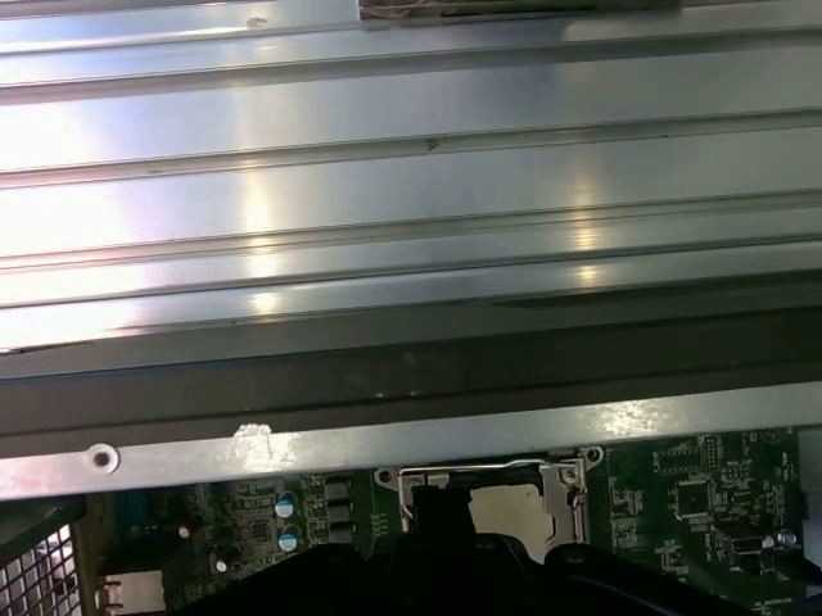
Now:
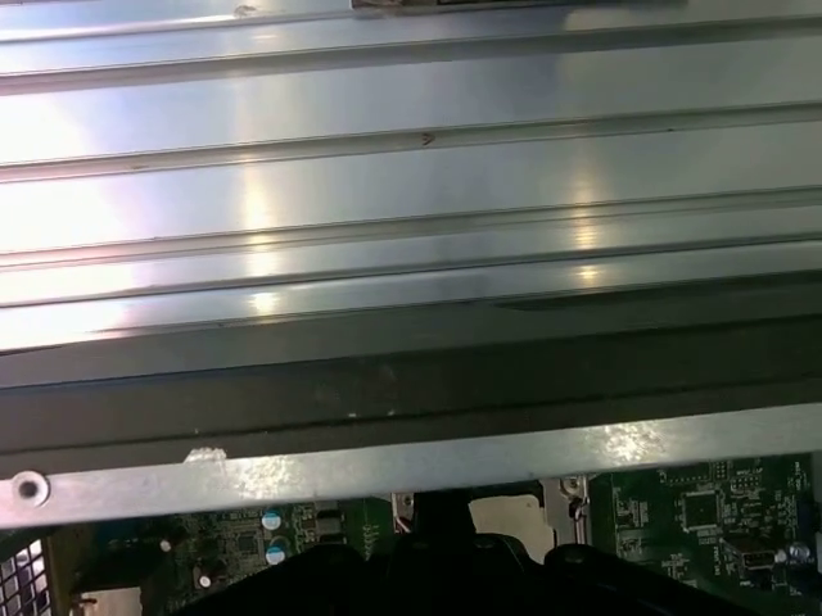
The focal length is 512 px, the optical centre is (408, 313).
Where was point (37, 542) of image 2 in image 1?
[66, 527]
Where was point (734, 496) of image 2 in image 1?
[724, 485]
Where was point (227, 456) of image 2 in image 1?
[272, 431]
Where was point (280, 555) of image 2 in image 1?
[292, 541]
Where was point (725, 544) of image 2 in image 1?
[715, 532]
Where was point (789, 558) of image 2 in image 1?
[776, 544]
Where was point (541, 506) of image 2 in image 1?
[540, 495]
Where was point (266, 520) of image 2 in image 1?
[279, 508]
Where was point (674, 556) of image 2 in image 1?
[667, 542]
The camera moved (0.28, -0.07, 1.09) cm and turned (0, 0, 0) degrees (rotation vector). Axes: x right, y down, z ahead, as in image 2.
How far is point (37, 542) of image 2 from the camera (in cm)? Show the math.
In image 1: (66, 527)
Lens distortion: small
Corrected for the turn = (66, 527) rotated by (0, 0, 0) degrees = (66, 527)
Disparity in x = 66 - 37 = 29 px
Pixels from centre = 66 - 408 = -342 px
Depth = (focal length * move right - pixels from centre * move ahead) / disparity = (512 * 0.28 - (-342) * 1.09) / 29 = (143.36 - (-372.78)) / 29 = 516.14 / 29 = 17.8 cm
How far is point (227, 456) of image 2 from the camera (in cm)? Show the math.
In image 1: (272, 431)
Lens distortion: small
Corrected for the turn = (272, 431) rotated by (0, 0, 0) degrees = (272, 431)
Disparity in x = 272 - 227 = 45 px
Pixels from centre = 272 - 408 = -136 px
Depth = (focal length * move right - pixels from centre * move ahead) / disparity = (512 * 0.28 - (-136) * 1.09) / 45 = (143.36 - (-148.24)) / 45 = 291.6 / 45 = 6.5 cm
